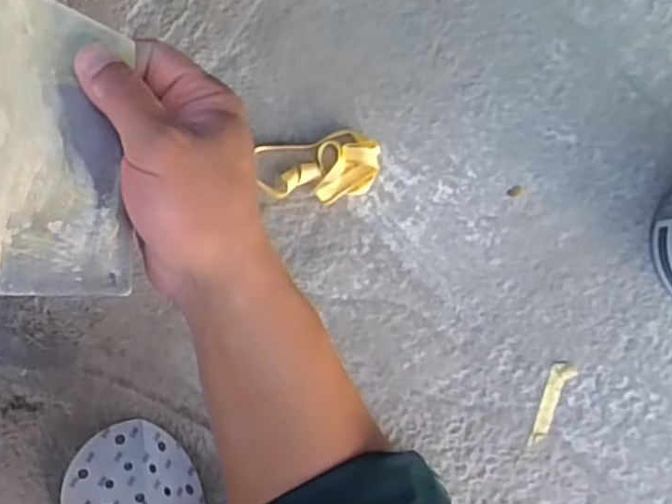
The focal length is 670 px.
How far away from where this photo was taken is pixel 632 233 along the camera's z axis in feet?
2.33

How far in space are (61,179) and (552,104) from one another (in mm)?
522

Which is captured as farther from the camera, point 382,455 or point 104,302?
point 104,302

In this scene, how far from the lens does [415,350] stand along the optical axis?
66.4 centimetres

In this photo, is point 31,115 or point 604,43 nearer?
point 31,115

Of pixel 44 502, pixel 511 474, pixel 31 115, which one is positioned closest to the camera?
pixel 31 115

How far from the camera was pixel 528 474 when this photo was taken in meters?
0.69

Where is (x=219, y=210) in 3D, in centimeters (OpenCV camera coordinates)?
(-5.2, -1.8, 28.7)

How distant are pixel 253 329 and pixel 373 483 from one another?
8.7 cm

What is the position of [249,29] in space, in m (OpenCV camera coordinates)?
(-0.086, -0.213, 0.639)

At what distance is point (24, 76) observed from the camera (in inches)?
11.14

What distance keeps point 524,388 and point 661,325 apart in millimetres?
145

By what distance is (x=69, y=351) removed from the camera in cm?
59.4

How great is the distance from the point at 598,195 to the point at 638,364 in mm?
171

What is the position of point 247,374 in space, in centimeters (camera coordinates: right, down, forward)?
(-4.2, 5.6, 30.2)

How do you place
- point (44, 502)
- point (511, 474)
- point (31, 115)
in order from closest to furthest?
point (31, 115) < point (44, 502) < point (511, 474)

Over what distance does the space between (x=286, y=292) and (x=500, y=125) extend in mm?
435

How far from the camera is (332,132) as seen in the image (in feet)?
2.13

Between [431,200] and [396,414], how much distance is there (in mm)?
209

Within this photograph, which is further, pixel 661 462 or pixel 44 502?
pixel 661 462

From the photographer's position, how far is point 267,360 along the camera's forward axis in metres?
0.30

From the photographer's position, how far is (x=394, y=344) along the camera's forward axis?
0.66 metres

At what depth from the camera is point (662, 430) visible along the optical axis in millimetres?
714
